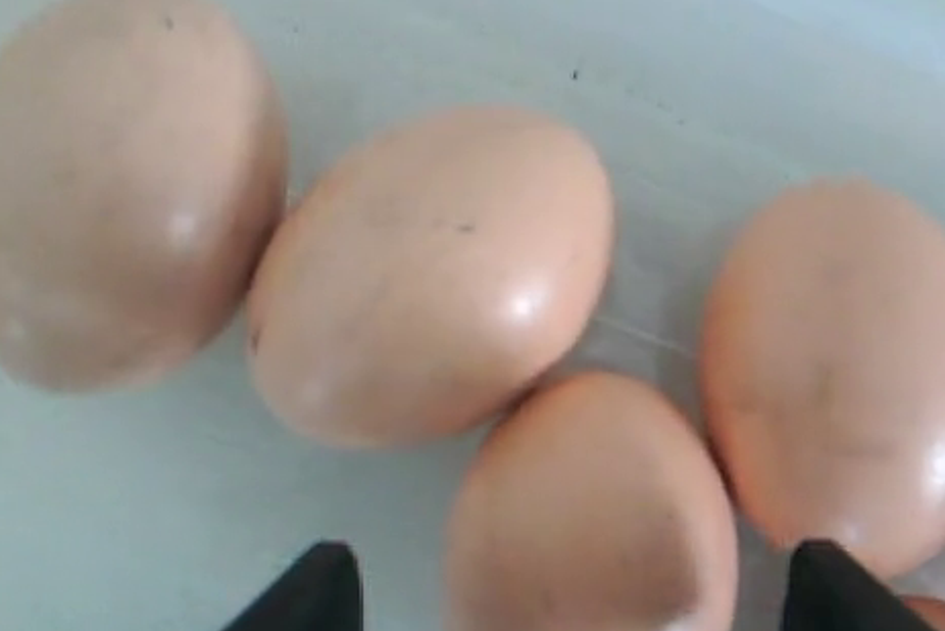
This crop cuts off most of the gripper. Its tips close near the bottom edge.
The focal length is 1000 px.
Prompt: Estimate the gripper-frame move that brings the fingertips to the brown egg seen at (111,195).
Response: left by 0.058 meters, up by 0.045 meters, forward by 0.025 meters

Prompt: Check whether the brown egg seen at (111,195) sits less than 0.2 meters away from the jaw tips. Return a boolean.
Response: true

